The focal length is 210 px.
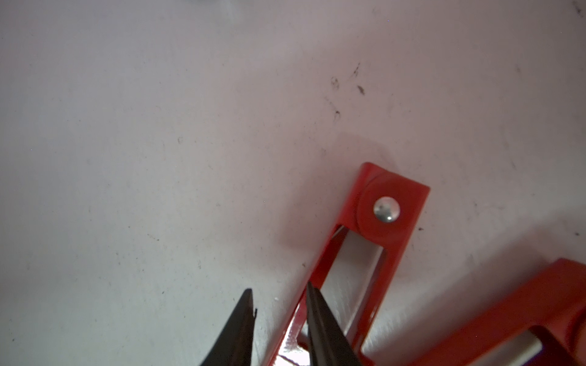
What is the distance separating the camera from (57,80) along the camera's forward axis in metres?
0.166

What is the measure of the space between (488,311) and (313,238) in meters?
0.087

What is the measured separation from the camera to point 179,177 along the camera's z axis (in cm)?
14.0

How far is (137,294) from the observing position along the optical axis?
5.66 inches

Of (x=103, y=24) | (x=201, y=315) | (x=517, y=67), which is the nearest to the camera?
(x=517, y=67)

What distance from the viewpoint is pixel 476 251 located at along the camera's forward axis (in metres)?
0.107

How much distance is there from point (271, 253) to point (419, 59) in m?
0.132

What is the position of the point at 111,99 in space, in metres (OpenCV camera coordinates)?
(-0.141, -0.060, 0.154)

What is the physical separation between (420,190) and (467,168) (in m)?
0.043

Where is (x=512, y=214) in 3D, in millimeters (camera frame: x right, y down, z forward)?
(107, 15, 105)

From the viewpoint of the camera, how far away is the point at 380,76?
0.118 m

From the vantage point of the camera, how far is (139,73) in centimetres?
15.0

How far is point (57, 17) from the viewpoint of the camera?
0.168 metres

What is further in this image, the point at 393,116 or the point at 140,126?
the point at 140,126

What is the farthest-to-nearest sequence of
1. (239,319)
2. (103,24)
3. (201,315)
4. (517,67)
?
(103,24) → (201,315) → (517,67) → (239,319)

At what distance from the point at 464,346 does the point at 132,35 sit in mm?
274

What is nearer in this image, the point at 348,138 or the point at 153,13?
the point at 348,138

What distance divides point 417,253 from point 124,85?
225 mm

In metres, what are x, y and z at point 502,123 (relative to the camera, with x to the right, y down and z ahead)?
(0.104, -0.028, 0.107)

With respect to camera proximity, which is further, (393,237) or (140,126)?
(140,126)

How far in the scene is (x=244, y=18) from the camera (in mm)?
136

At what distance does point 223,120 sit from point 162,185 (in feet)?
0.203

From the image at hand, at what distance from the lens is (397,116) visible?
11.6 cm
